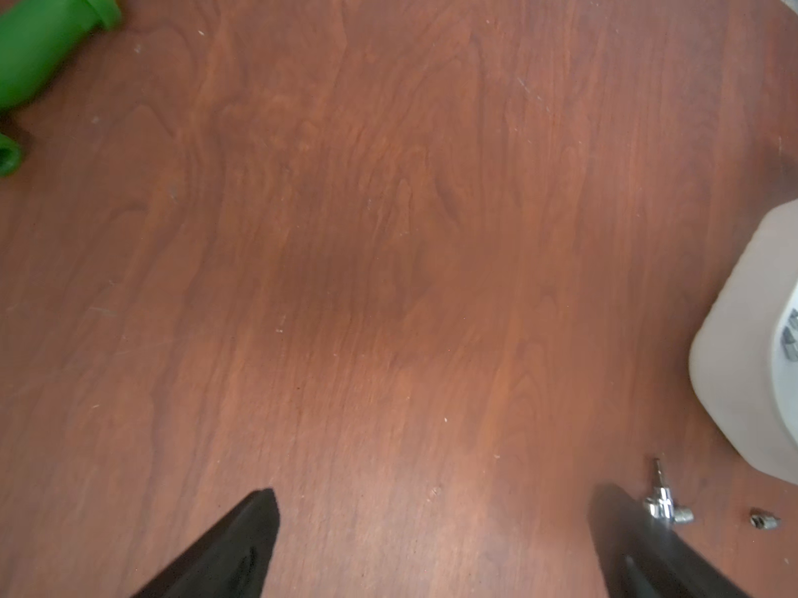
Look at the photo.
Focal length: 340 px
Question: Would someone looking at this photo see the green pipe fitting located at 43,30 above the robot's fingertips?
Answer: Yes.

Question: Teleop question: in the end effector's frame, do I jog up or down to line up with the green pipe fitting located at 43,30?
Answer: You'd move up.

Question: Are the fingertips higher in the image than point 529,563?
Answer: Yes.

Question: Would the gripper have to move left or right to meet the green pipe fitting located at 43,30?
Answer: Left, I think.

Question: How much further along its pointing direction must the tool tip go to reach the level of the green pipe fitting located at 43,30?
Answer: That'd be 11.8 cm.

